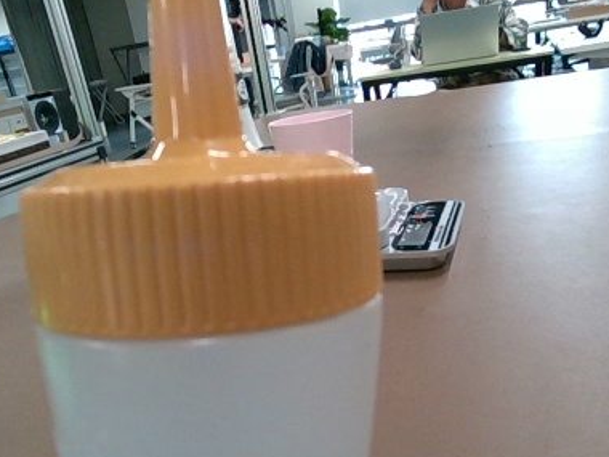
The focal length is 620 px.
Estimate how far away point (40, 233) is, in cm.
7.6
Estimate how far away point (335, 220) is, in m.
0.08
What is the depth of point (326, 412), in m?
0.08
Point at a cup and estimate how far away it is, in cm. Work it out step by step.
Position in the image: (324, 129)
Edges: (270, 133), (353, 133)
Apparent span = 353 - 270 = 83 px
Physical span ~ 7.3 cm
Depth = focal length * physical span / apparent span = 620 * 7.3 / 83 = 54.5 cm
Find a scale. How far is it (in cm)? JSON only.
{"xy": [417, 231], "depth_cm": 53.5}
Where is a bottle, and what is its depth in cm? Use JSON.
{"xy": [204, 276], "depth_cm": 7.2}
